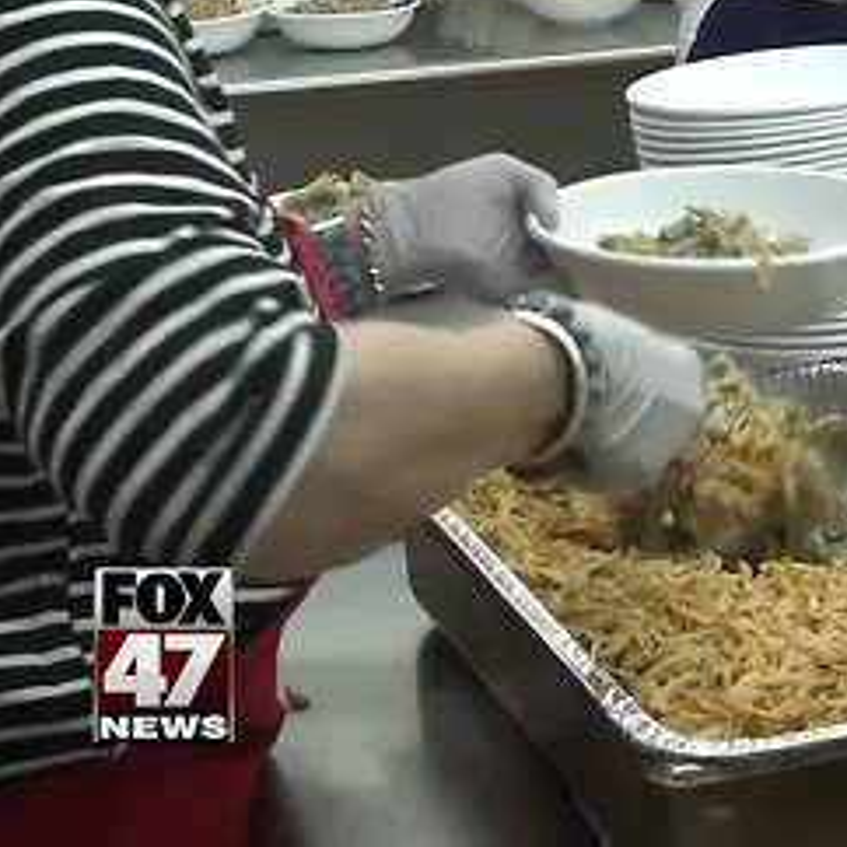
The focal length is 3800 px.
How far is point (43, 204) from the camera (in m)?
1.544
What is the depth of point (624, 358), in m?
1.748
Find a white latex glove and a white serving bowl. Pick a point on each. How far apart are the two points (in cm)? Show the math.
White latex glove: at (631, 400), depth ~ 176.1 cm
White serving bowl: at (729, 285), depth ~ 200.7 cm
Gap across the image ~ 7.6 cm
Depth gap = 200.7 - 176.1 = 24.6 cm
Total distance = sqrt(gap across the image**2 + depth gap**2) = sqrt(7.6**2 + 24.6**2) = 25.7 cm
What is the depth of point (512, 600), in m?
1.864
